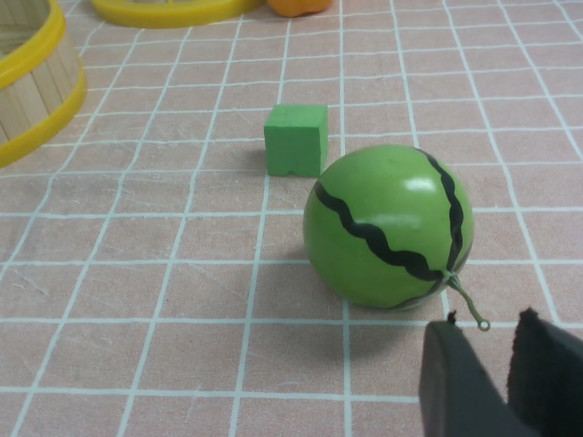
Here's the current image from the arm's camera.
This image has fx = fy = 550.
Measured from the camera, the farther of pixel column 111, row 176 and pixel column 4, row 353 is pixel column 111, row 176.
Measured from the camera, the farther of pixel column 195, row 259 and pixel column 303, row 366 is pixel column 195, row 259.
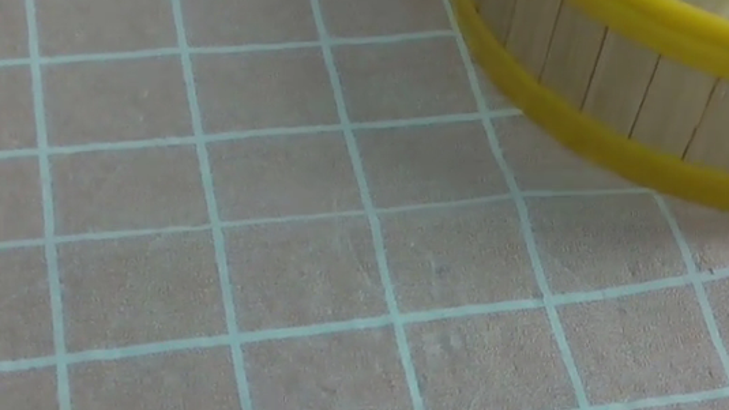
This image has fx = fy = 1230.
Measured from the camera, the farther of pixel column 500, row 143 and pixel column 6, row 292 is pixel column 500, row 143.
Measured from the camera, the farther of pixel column 115, row 309 and pixel column 277, row 44 is pixel column 277, row 44.
